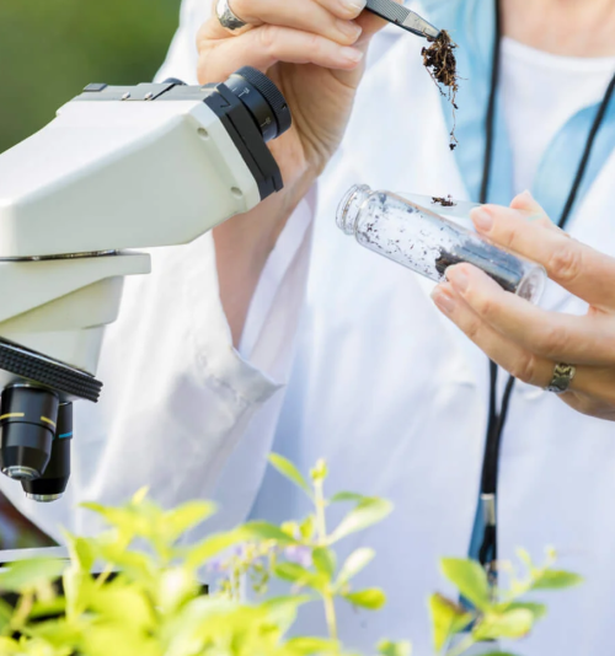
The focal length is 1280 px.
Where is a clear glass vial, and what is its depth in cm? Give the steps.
Position in the image: (431, 241)
Edges: (340, 204), (544, 285)
Apparent size = √((544 − 340)² + (285 − 204)²) = 219 px
True size ≈ 8.2 cm
Distance = focal length × true size / apparent size = 1280 × 8.2 / 219 = 47.9 cm
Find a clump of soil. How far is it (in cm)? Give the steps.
Position in the image: (444, 71)
Edges: (438, 35), (456, 146)
Apparent size = √((456 − 438)² + (146 − 35)²) = 112 px
True size ≈ 4.5 cm
Distance = focal length × true size / apparent size = 1280 × 4.5 / 112 = 51.4 cm
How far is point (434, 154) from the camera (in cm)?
61.8
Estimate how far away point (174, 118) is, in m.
0.391
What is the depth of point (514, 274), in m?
0.467
